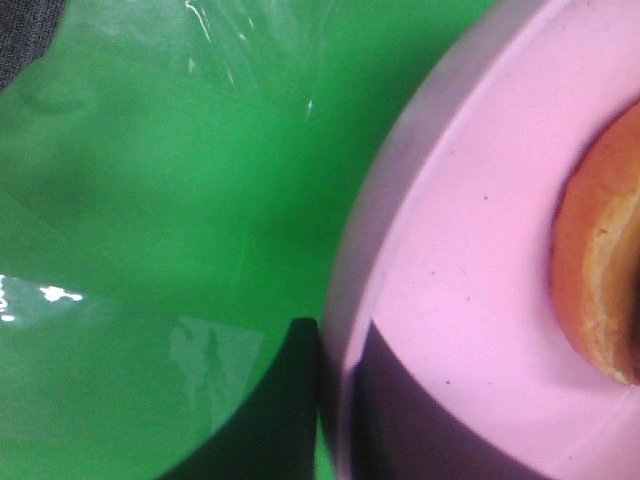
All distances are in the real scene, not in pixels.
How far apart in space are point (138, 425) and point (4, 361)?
0.06 m

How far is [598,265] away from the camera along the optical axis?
0.13 meters

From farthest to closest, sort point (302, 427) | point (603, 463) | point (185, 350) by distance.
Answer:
1. point (185, 350)
2. point (603, 463)
3. point (302, 427)

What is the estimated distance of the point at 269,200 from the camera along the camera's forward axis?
0.20 metres

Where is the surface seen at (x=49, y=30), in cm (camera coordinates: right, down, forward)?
(-8.0, -5.7, 14.9)

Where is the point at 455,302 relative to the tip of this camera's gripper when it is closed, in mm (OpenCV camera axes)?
(34, -11, 6)

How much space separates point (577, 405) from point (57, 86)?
0.19 meters

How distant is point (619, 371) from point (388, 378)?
91 mm

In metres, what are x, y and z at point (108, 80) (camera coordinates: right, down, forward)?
(-0.067, -0.045, 0.159)

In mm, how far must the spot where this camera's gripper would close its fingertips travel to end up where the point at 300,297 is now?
95

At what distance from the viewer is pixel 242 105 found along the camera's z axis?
17.9cm

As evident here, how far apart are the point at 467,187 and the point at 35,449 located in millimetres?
182

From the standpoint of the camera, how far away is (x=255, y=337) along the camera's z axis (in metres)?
0.21

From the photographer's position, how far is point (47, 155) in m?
0.16

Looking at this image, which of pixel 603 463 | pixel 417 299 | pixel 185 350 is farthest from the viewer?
pixel 185 350

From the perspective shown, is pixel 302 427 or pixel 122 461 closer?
pixel 302 427

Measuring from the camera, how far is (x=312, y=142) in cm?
19.5

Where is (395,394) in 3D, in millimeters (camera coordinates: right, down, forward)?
(12, 28, 83)

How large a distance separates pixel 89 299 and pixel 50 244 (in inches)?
0.95

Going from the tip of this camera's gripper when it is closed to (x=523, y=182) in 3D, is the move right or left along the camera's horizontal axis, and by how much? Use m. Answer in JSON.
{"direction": "right", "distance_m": 0.050}

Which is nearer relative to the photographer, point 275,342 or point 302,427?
point 302,427

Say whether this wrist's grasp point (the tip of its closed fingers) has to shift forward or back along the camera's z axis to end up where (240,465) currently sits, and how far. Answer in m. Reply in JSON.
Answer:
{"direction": "back", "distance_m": 0.057}

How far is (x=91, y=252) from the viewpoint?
0.17 m

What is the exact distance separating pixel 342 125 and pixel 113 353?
12.3 cm

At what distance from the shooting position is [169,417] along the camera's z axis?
20.7 centimetres

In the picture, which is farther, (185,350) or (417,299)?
(185,350)

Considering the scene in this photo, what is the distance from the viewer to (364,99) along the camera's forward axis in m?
0.20
